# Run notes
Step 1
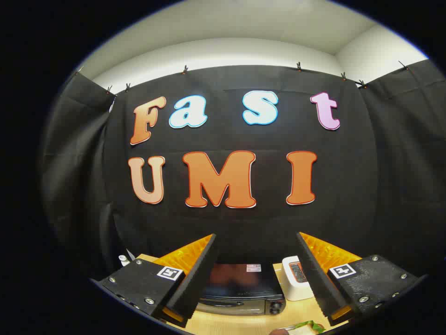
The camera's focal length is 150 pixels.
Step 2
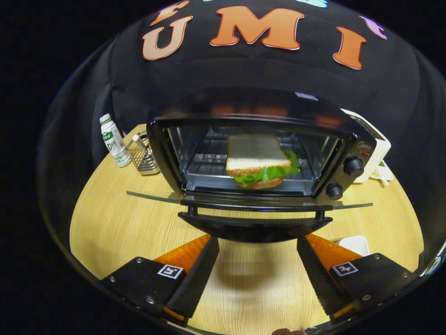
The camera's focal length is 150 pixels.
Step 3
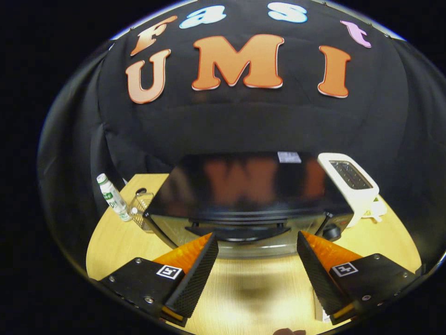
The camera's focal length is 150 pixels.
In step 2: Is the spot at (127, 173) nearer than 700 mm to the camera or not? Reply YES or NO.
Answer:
YES
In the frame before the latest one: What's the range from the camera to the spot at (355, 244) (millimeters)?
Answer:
~146 mm
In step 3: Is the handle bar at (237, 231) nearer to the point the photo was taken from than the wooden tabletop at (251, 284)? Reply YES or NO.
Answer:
YES
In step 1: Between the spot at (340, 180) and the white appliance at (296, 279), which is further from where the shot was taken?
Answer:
the spot at (340, 180)
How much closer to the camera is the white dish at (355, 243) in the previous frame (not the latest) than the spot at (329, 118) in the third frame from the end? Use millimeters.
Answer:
508 mm
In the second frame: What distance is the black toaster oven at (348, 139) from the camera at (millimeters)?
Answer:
~146 mm
